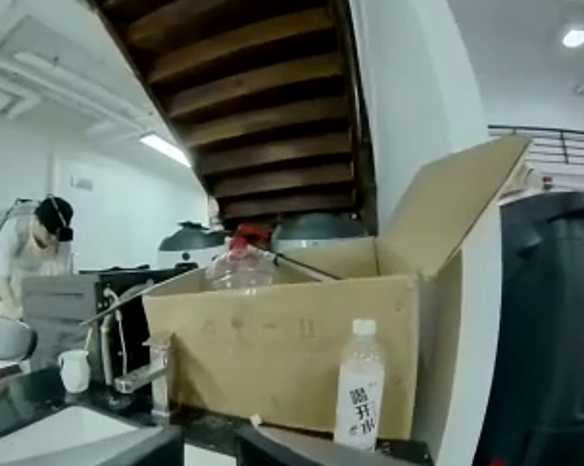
[INFO] the spot at x=173, y=282 z-depth: 2.4ft
[INFO] the spot at x=221, y=165 depth from viewpoint: 7.6ft
[INFO] camera depth of the spot at x=337, y=198: 8.4ft
[INFO] farther one between the spot at x=243, y=163 and the spot at x=183, y=420: The spot at x=243, y=163
[INFO] distance from the spot at x=292, y=165 to the spot at x=16, y=349: 7.8ft
[INFO] deeper object, the spot at x=292, y=165 vs the spot at x=16, y=349: The spot at x=292, y=165
